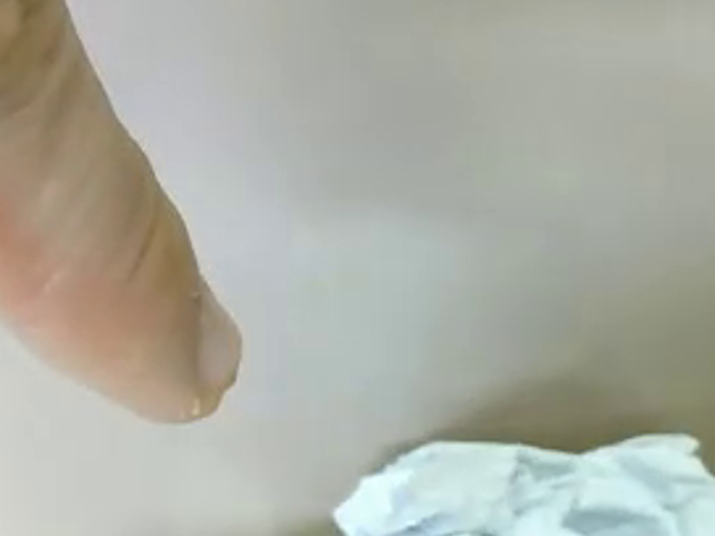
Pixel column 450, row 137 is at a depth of 0.143 m.
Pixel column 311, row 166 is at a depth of 0.148 m.
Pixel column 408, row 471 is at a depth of 0.137 m.
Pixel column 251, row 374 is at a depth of 0.154 m.
